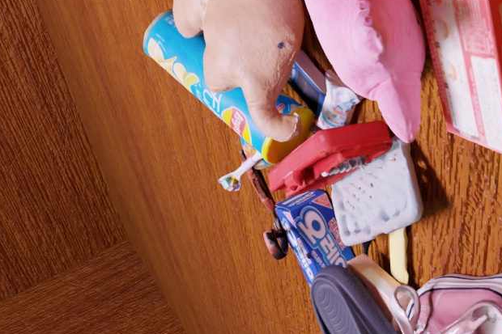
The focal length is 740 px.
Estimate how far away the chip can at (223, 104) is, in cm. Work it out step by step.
Edges: (156, 17), (298, 145)
True size parallel to the image plane ~ 21.1 cm
Apparent size = sqrt((298 - 156)**2 + (145 - 17)**2) = 191 px
Distance from the camera = focal length * true size / apparent size = 740 * 21.1 / 191 = 81.7 cm
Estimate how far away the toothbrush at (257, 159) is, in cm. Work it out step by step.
Edges: (224, 189), (310, 112)
True size parallel to the image plane ~ 13.4 cm
Apparent size = sqrt((310 - 224)**2 + (189 - 112)**2) = 115 px
Distance from the camera = focal length * true size / apparent size = 740 * 13.4 / 115 = 86.2 cm
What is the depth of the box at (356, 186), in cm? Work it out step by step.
Edges: (268, 187), (418, 187)
True size parallel to the image plane ~ 14.7 cm
Apparent size = 418 - 268 = 150 px
Distance from the camera = focal length * true size / apparent size = 740 * 14.7 / 150 = 72.5 cm
